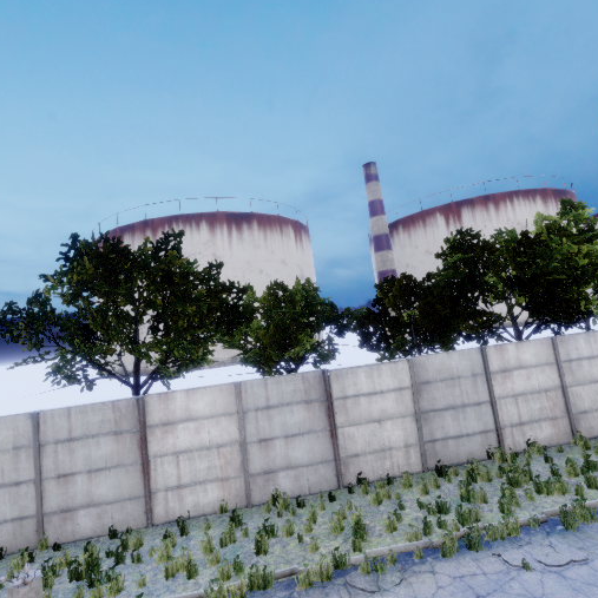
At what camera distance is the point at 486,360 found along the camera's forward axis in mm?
13671

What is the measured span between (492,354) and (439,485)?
16.4 feet

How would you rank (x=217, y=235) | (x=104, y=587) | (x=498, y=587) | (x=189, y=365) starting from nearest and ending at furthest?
(x=498, y=587) < (x=104, y=587) < (x=189, y=365) < (x=217, y=235)

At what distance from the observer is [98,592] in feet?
27.1

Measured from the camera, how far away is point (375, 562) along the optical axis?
28.0 ft

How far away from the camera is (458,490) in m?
11.4

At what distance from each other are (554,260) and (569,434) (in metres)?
6.83

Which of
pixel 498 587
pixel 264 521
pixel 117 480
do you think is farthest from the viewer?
pixel 117 480

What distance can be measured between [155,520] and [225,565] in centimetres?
392

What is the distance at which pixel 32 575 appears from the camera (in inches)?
274

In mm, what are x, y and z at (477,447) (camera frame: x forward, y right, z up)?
(13325, 6036, -5037)

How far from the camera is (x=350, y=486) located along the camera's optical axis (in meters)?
12.0

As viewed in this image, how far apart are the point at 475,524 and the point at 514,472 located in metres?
3.32

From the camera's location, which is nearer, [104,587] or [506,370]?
[104,587]

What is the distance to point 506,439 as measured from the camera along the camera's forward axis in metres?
13.5

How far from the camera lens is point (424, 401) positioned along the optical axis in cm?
1316

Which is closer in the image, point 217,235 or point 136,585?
point 136,585

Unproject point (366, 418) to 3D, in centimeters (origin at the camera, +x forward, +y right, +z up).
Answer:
(1263, 217, -387)

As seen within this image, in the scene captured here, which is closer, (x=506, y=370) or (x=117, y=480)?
(x=117, y=480)

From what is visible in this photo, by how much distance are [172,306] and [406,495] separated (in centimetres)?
952

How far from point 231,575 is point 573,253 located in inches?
671

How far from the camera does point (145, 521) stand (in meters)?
11.3

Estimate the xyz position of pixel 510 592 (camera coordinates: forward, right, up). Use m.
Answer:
(7.24, 3.80, -5.29)
